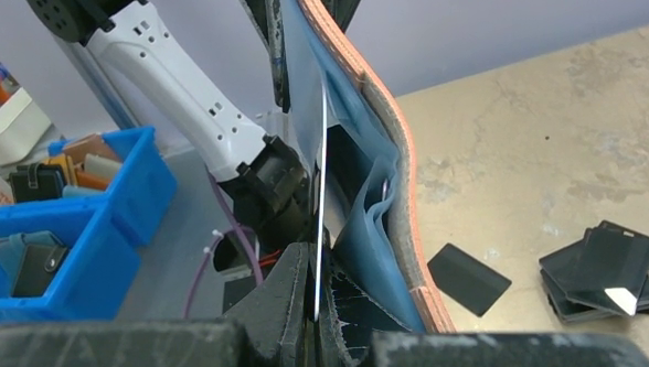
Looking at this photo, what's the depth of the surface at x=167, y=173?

Maybe 75.3 centimetres.

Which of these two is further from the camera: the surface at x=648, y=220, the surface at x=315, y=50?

It's the surface at x=648, y=220.

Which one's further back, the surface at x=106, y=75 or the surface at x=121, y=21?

The surface at x=106, y=75 is the more distant one.

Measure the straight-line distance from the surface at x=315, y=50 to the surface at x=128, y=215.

Just about 60.9 centimetres.

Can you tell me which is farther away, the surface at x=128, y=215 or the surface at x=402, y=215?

The surface at x=128, y=215 sits farther back.

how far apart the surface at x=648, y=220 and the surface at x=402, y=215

~51.2 centimetres

